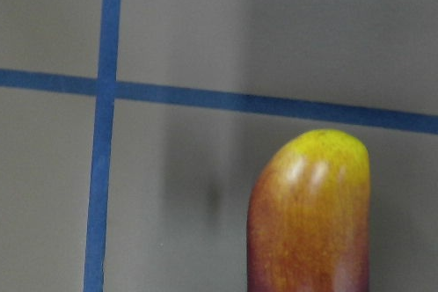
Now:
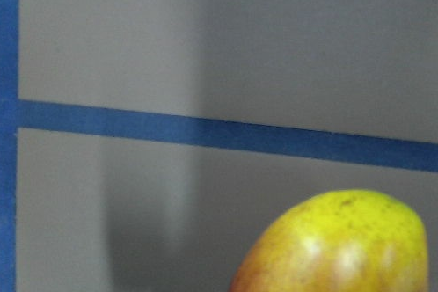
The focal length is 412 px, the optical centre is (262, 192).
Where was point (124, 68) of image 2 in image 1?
[185, 61]
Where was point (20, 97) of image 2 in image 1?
[117, 79]
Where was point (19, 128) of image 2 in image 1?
[116, 99]
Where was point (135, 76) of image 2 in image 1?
[191, 66]
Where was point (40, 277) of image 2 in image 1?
[124, 198]
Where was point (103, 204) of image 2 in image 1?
[168, 149]
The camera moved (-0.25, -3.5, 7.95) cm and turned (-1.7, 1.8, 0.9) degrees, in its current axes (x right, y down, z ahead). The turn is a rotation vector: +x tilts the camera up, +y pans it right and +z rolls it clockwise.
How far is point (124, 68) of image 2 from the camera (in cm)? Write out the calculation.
In image 1: (185, 61)
Lens distortion: small
Corrected for the turn = (185, 61) rotated by (1.7, -1.8, -0.9) degrees = (168, 48)
Parallax in x = 168 - 124 = 44 px
Pixels from centre = 168 - 262 = -94 px
Depth = (focal length * move right - pixels from centre * move ahead) / parallax = (412 * (-0.25) - (-94) * 7.95) / 44 = (-103 - (-747.3)) / 44 = 644.3 / 44 = 14.6 cm
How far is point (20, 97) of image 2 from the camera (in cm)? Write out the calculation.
In image 1: (117, 79)
Lens distortion: small
Corrected for the turn = (117, 79) rotated by (1.7, -1.8, -0.9) degrees = (99, 67)
Parallax in x = 99 - 20 = 79 px
Pixels from centre = 99 - 262 = -163 px
Depth = (focal length * move right - pixels from centre * move ahead) / parallax = (412 * (-0.25) - (-163) * 7.95) / 79 = (-103 - (-1295.85)) / 79 = 1192.85 / 79 = 15.1 cm
